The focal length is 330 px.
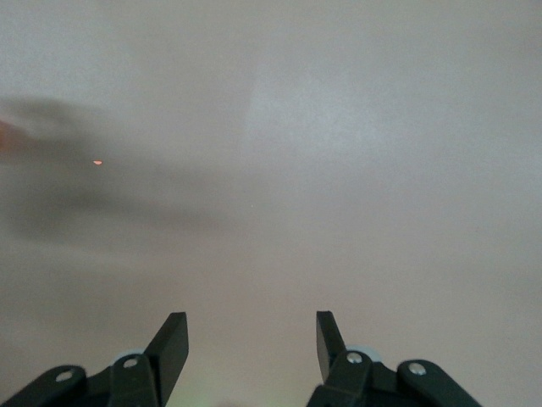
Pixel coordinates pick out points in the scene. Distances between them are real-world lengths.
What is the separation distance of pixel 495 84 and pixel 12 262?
936 millimetres

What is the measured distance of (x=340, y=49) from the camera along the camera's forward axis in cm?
55.1

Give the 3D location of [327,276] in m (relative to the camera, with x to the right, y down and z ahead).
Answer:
(0.105, 0.139, 0.633)

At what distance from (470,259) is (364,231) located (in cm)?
22.2

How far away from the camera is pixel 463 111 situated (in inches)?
22.78

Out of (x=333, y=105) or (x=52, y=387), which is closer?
(x=52, y=387)

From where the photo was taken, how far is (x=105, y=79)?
21.60 inches

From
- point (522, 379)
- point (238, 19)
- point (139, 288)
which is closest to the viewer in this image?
point (238, 19)

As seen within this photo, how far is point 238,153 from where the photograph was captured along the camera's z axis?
581 millimetres

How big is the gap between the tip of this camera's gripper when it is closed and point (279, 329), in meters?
0.524

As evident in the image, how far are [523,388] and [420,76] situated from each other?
690 millimetres

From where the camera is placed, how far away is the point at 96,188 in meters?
0.585

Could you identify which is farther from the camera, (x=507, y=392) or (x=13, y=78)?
(x=507, y=392)

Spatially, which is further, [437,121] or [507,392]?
[507,392]

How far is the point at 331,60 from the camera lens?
1.818 ft

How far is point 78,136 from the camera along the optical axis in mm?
566

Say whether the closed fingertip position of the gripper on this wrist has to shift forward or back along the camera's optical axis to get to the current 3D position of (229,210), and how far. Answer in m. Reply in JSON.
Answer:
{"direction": "forward", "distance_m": 0.437}

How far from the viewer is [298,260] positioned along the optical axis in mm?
625

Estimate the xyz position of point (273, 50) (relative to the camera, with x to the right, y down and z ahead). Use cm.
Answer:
(0.1, -25.9, 54.8)

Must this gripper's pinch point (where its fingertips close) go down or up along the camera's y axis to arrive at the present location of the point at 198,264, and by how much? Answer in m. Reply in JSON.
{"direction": "down", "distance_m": 0.054}

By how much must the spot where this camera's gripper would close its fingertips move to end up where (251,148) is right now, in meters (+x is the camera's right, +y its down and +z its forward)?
(-0.027, -0.159, 0.416)

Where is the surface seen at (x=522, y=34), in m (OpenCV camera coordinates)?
(0.424, -0.291, 0.555)

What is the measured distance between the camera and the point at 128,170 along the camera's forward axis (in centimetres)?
58.1

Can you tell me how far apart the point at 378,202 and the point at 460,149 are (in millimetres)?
174

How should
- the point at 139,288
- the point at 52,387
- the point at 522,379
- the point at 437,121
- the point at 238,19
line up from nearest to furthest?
the point at 52,387, the point at 238,19, the point at 437,121, the point at 139,288, the point at 522,379

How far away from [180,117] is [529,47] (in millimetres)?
613

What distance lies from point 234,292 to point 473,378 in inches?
21.36
